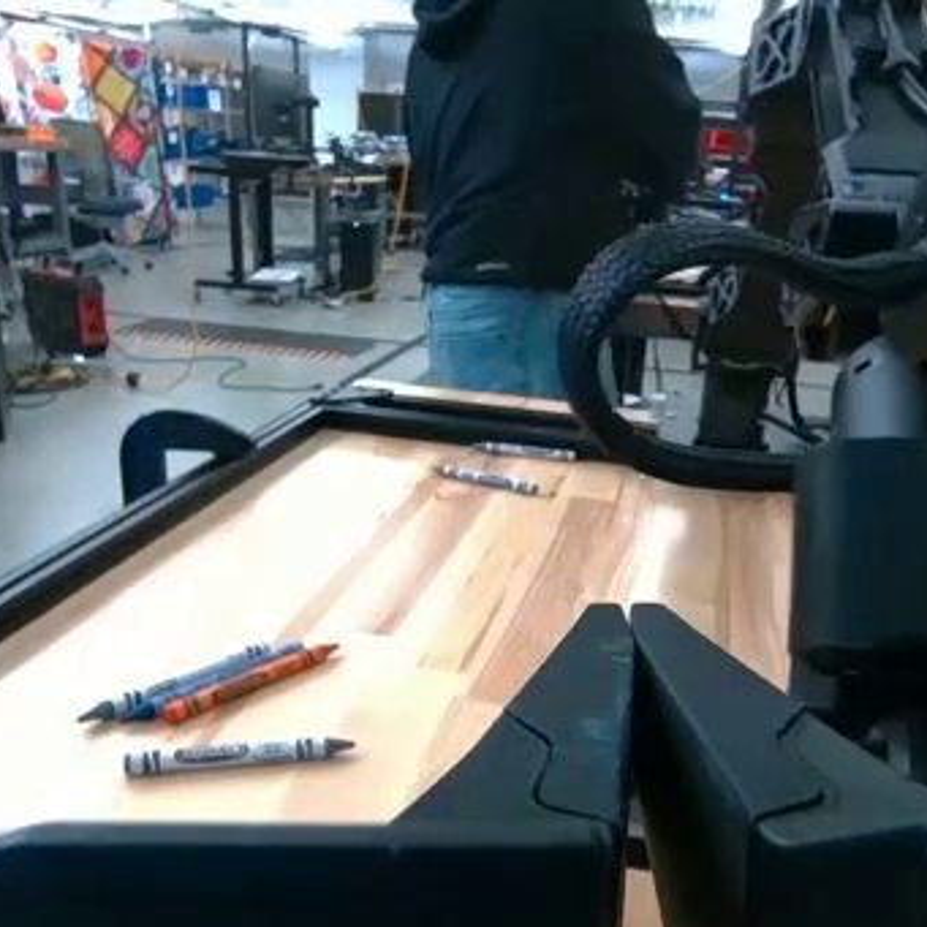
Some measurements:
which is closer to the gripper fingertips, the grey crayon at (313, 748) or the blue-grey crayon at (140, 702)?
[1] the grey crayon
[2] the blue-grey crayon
1

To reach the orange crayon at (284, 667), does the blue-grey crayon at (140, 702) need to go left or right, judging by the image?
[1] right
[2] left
1

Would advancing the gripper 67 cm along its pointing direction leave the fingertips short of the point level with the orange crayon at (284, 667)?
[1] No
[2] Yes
1

